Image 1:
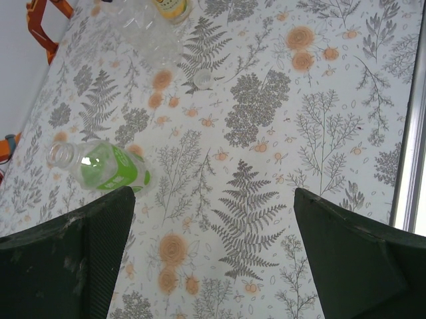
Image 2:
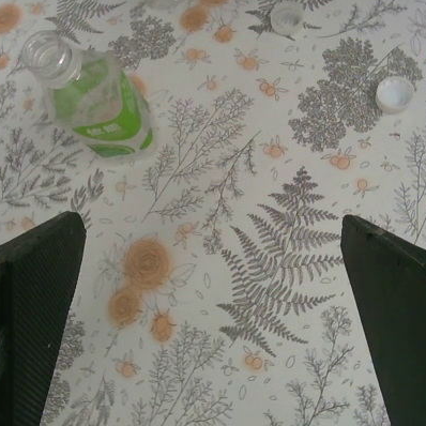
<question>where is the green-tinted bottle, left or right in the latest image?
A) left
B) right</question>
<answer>A) left</answer>
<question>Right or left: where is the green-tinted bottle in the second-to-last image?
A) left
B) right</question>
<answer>A) left</answer>
